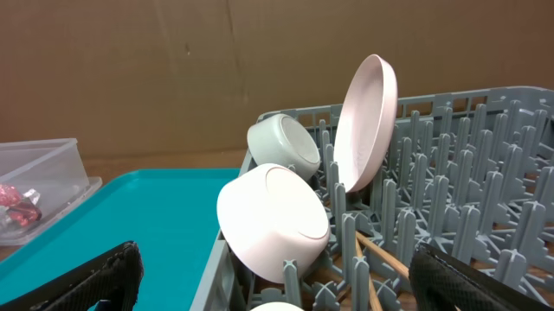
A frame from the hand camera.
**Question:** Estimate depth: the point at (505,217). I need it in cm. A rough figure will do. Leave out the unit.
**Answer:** 32

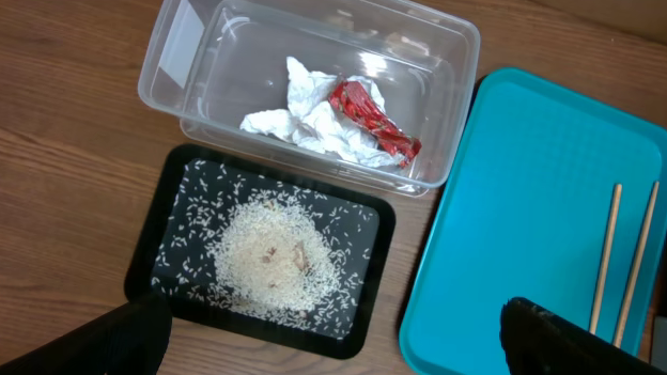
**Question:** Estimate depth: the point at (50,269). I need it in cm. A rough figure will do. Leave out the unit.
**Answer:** 41

